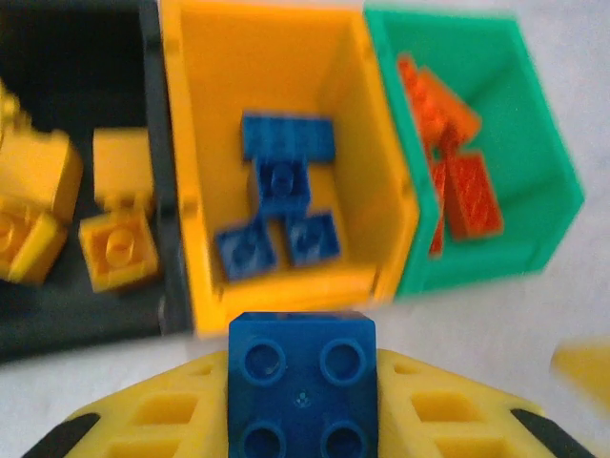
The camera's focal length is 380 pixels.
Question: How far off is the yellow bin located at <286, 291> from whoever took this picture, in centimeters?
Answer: I'd estimate 20.6 cm.

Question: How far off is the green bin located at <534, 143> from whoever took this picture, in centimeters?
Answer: I'd estimate 25.2 cm.

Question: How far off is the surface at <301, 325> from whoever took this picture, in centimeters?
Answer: I'd estimate 7.5 cm.

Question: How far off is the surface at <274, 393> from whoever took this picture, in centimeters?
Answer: I'd estimate 7.4 cm.

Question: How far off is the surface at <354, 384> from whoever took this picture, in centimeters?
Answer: I'd estimate 7.4 cm.

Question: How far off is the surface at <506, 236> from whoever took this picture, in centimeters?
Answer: I'd estimate 28.1 cm.

